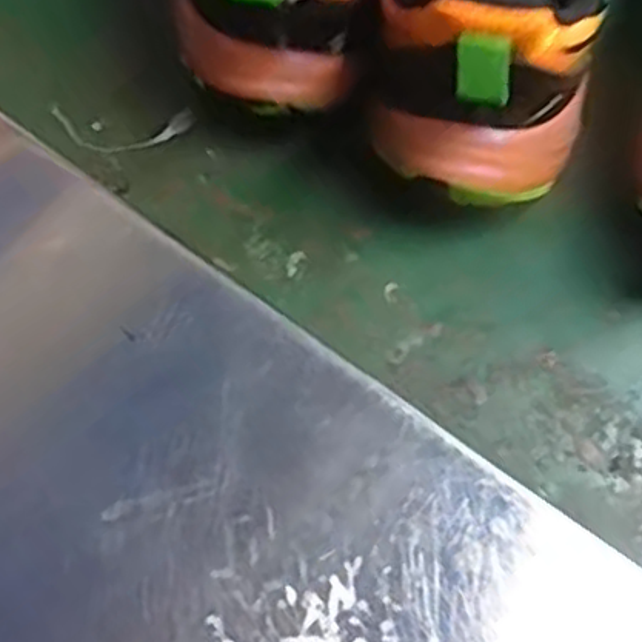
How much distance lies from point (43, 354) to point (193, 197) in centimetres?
9.0

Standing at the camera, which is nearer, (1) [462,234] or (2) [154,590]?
(2) [154,590]

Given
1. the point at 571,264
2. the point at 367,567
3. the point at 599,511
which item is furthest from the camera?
the point at 571,264

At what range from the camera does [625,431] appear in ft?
1.133

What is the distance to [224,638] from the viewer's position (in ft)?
0.991

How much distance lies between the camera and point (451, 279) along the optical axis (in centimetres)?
37.0

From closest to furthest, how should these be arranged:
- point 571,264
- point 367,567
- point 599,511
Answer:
point 367,567
point 599,511
point 571,264

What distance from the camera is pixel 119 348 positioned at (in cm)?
34.0

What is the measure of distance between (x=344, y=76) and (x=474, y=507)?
177 millimetres

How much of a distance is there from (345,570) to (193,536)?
0.169 ft

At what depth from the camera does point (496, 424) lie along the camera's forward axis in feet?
1.145

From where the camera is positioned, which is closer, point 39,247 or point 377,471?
point 377,471

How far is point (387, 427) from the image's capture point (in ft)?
1.053

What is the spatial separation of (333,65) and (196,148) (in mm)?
75

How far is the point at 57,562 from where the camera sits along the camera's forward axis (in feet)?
1.039

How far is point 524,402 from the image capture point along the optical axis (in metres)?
0.351

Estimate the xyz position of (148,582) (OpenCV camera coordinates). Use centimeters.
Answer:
(-5.5, 8.4, 31.0)

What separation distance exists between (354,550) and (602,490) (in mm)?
100

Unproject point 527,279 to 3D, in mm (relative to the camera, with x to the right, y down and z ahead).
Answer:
(84, -17, 369)

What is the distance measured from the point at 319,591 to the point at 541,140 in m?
0.177

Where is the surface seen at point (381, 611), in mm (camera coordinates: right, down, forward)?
(20, 94, 301)

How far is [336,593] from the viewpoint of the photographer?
304mm

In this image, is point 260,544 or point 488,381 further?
point 488,381
